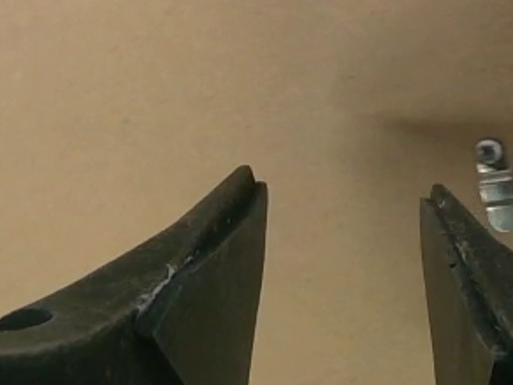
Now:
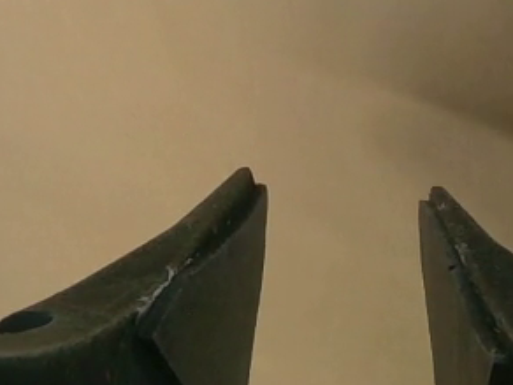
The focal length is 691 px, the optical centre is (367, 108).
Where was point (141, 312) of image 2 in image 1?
on the gripper
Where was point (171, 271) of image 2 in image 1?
on the gripper
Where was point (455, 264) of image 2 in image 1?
on the gripper
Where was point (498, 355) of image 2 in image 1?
on the gripper
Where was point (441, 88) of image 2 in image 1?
moved
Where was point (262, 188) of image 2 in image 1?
on the gripper
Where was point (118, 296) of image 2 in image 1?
on the gripper
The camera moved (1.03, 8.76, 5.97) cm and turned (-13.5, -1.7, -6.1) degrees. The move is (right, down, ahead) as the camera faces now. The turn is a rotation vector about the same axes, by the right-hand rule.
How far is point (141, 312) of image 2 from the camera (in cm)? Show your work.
Same point in image 1: it moves with the camera, so can't triangulate
Depth by eye ≈ 8.0 cm
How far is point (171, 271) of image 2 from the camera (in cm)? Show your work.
Same point in image 1: it moves with the camera, so can't triangulate
Depth by eye ≈ 9.4 cm
